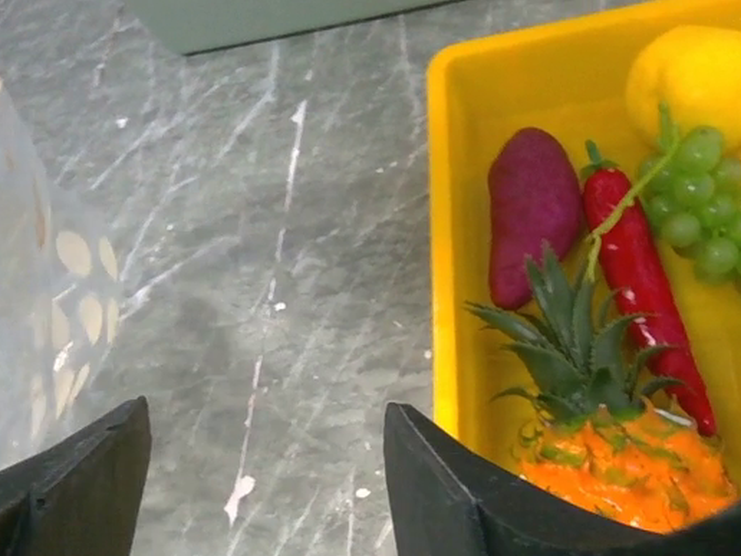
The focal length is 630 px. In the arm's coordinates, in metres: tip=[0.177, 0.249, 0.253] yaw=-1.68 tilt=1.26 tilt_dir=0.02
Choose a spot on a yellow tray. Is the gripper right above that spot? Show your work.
Yellow tray: at (536, 76)
Spot straight below the gripper: (450, 510)
Gap right in the picture ≈ 0.084 m
Gap up in the picture ≈ 0.258 m
Picture right, in the arm's axes = (cos(yaw), sin(yaw)) = (cos(-1.68), sin(-1.68)) = (-0.109, -0.994)
Picture up, in the arm's axes = (-sin(yaw), cos(yaw)) = (0.994, -0.109)
Move = gap right * picture right + gap up * picture up = 0.084 * (-0.109, -0.994) + 0.258 * (0.994, -0.109) = (0.247, -0.112) m
Goal = tip + move = (0.177, 0.249) + (0.247, -0.112) = (0.424, 0.137) m
Distance to move = sqrt(0.247^2 + (-0.112)^2) = 0.271 m
Lined up (within 0.02 m)? 0.271 >= 0.02, so no
